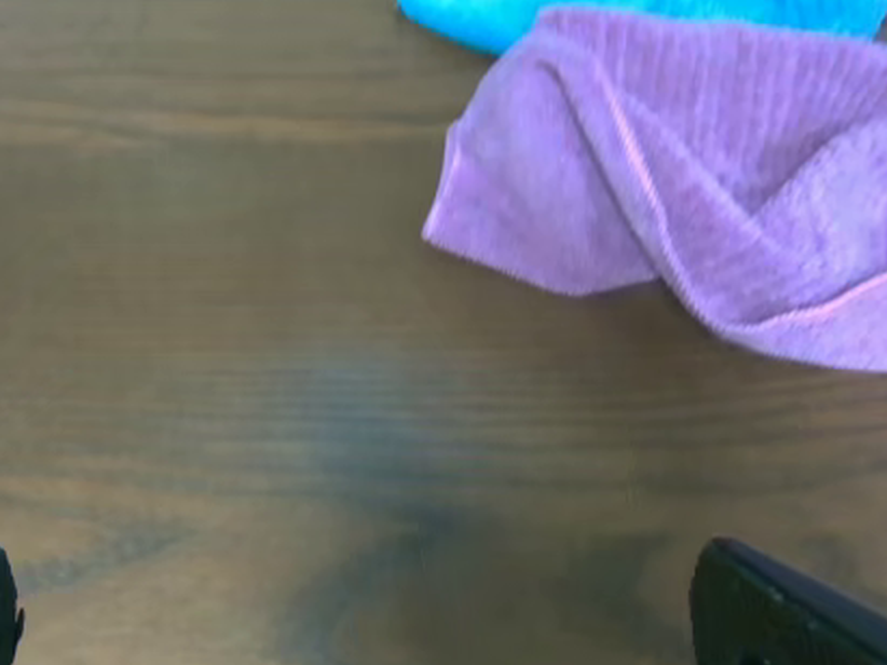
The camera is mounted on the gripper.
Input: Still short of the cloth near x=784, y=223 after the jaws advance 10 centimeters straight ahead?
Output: Yes.
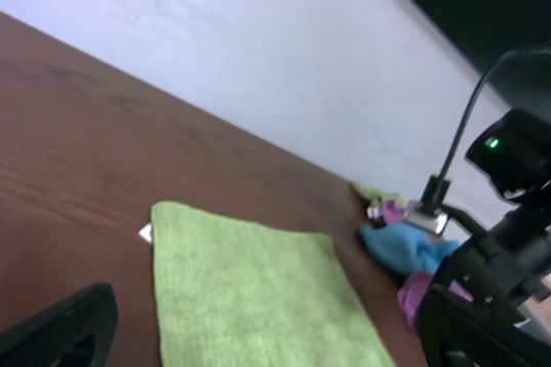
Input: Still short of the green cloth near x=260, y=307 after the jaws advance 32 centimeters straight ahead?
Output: No.
